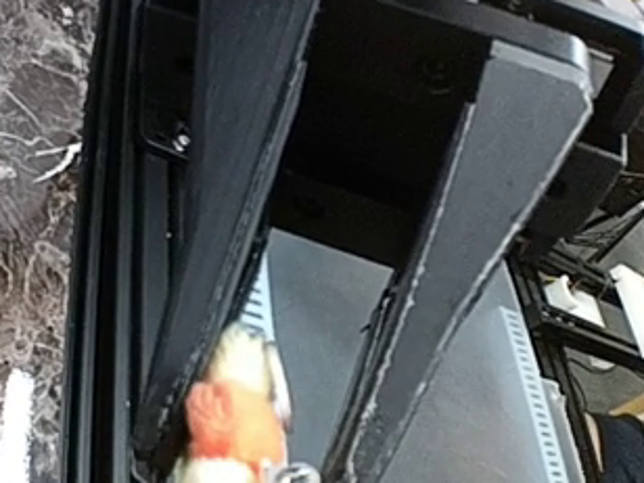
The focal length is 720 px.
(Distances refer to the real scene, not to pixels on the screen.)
The distance of the spot at pixel x=465, y=343 from the spot at pixel x=237, y=130 is about 0.62 m.
The spot at pixel x=356, y=320 sits 0.60 m from the camera.
The spot at pixel x=281, y=264 appears at a camera distance of 0.57 m.
The z-distance from the camera to the spot at pixel x=327, y=191 is 0.16 m.
